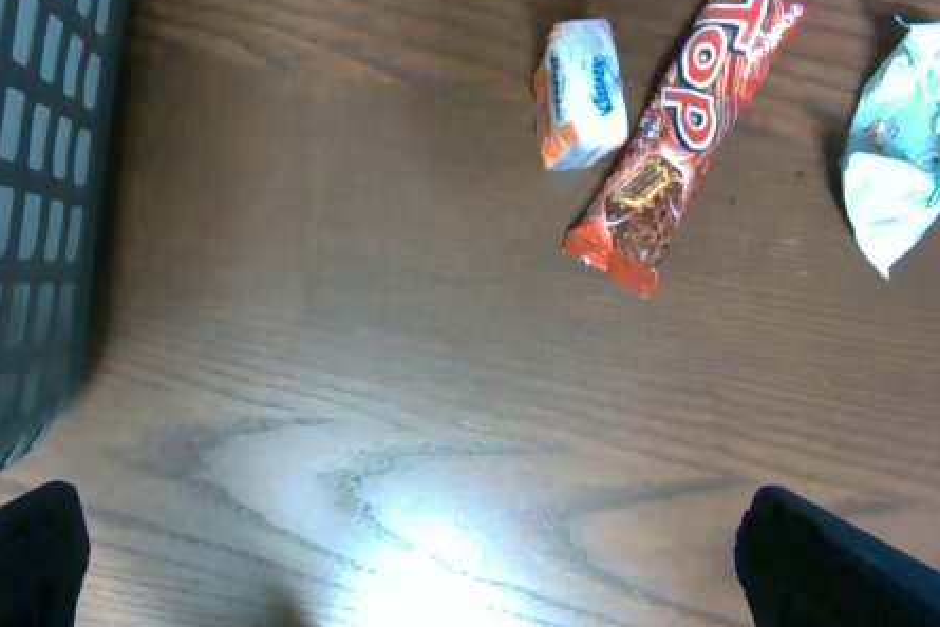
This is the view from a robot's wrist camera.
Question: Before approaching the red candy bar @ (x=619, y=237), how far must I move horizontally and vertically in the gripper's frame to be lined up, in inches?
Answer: 4.1 in right; 2.3 in down.

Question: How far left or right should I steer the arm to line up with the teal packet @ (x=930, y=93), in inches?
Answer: 9.6 in right.

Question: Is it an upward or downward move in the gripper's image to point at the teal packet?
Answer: Up.

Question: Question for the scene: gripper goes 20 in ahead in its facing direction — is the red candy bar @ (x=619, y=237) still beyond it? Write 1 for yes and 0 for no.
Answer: 0

